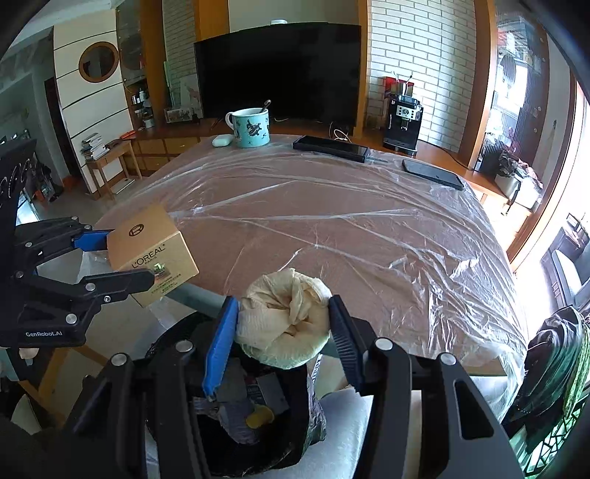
Guess how far the spot at pixel column 210, row 85 is from the lens. Say it as you would aloud.

one hundred thirty-eight centimetres

What's the range from the camera to the spot at pixel column 457, row 136? Say it as you would aloud.

one hundred twenty-five centimetres

Depth reading at the spot at pixel column 326, row 145? Say it as you would aloud.

forty-five centimetres

Straight-line distance, the spot at pixel column 352, row 104 to the spot at pixel column 292, row 247? Say it as you would aloud.

one hundred thirty-eight centimetres

Camera distance of the spot at pixel column 204, row 158? Say it as you would aloud.

forty-five centimetres

